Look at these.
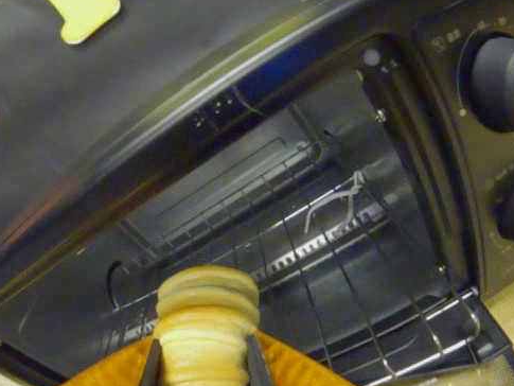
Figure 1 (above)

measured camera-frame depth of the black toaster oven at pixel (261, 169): 0.338 m
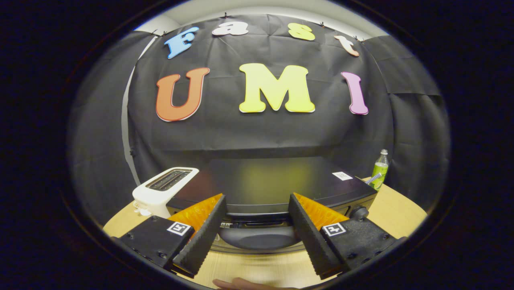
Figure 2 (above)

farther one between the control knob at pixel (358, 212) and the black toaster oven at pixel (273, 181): the black toaster oven
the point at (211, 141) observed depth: 0.504 m
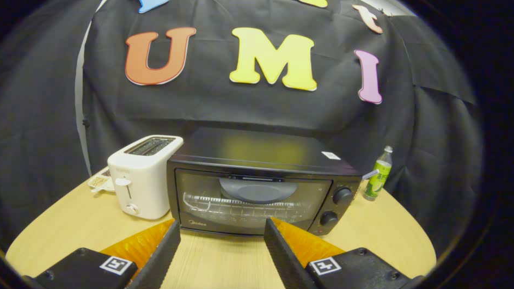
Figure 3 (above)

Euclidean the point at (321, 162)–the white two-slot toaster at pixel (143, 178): 0.315 m
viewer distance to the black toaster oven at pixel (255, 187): 0.240 m
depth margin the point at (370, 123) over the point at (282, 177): 0.463 m
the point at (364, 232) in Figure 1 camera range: 0.231 m
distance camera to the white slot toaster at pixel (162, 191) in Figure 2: 0.205 m
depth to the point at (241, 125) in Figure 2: 0.515 m
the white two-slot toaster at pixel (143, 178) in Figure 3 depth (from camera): 0.265 m
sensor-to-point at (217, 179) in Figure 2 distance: 0.223 m
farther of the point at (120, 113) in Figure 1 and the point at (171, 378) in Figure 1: the point at (120, 113) in Figure 1
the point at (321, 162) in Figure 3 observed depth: 0.290 m
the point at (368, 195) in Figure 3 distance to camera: 0.491 m
